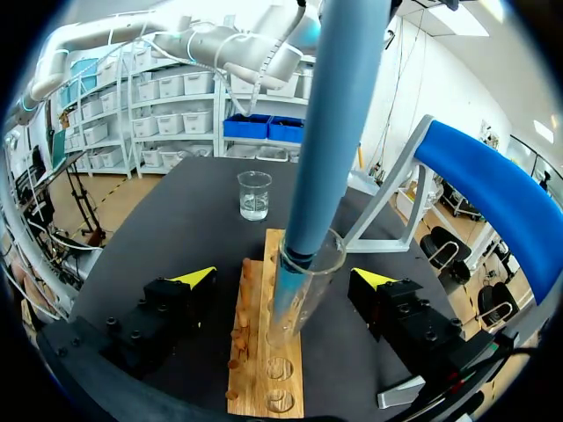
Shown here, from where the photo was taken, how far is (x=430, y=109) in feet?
6.086

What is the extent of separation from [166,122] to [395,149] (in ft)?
9.654

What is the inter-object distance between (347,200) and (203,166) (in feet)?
1.497

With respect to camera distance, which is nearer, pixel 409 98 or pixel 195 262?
pixel 195 262

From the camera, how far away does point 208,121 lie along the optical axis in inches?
65.36

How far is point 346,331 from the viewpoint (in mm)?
200

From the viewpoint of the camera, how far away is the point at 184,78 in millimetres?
1301

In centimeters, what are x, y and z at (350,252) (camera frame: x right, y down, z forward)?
(12.3, 8.9, 32.8)

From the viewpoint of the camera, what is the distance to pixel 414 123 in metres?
2.020

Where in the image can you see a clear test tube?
(303, 282)

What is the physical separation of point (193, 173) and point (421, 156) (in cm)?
56.1

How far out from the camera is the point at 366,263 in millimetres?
308

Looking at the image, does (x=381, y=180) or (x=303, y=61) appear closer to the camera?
(x=303, y=61)

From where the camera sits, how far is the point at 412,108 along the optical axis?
1.894 m

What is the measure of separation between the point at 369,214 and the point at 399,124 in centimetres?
256.3

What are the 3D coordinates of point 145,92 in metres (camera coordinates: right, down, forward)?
(-1.531, -1.236, 1.310)

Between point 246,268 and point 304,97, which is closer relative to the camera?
point 246,268

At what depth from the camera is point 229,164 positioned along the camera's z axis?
0.584 metres
